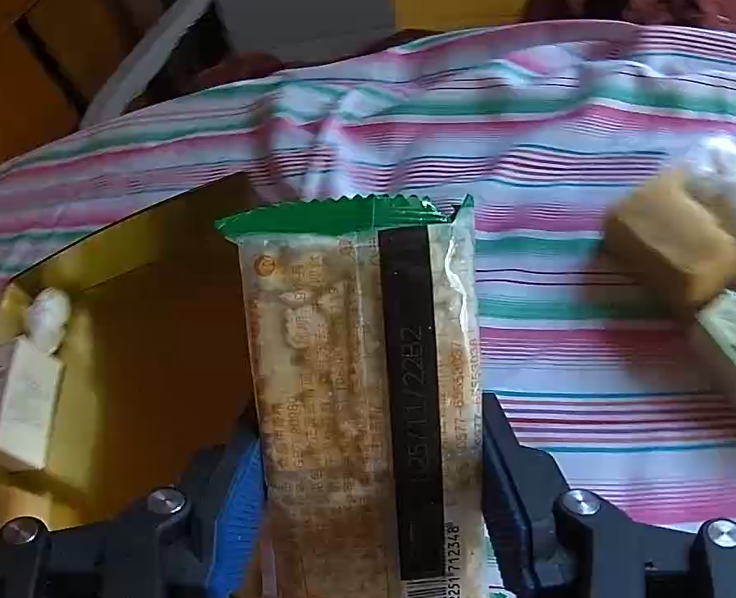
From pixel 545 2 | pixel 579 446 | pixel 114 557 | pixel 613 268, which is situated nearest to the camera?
pixel 114 557

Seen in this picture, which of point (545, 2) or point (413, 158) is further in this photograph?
point (545, 2)

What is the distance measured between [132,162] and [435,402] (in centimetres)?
51.7

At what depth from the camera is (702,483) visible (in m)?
0.203

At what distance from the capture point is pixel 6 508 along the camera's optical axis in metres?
0.268

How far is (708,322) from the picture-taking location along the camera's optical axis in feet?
0.719

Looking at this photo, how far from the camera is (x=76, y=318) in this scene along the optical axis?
0.400 metres

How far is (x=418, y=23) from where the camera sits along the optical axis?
2.738 ft

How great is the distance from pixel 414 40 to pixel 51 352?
48.8cm

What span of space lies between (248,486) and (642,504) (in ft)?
0.681

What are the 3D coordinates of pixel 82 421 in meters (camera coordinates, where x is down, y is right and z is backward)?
(0.097, -0.220, -0.338)

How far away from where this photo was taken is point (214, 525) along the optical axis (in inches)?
2.90

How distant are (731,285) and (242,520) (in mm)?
278

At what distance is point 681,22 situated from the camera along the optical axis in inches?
16.29

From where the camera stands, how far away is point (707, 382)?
22.9cm

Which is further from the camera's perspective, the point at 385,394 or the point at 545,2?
the point at 545,2

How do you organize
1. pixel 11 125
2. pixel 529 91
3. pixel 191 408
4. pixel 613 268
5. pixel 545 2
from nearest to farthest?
pixel 613 268, pixel 191 408, pixel 529 91, pixel 545 2, pixel 11 125

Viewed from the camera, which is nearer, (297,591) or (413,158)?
(297,591)

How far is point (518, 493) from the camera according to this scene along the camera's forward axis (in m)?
0.082

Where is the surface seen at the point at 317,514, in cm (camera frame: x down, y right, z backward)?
(4.6, -1.1, -10.1)

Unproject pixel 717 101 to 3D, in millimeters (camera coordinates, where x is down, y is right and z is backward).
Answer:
(-154, 280, -310)

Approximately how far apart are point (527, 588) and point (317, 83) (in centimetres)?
47.4

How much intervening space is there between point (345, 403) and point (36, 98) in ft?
4.246
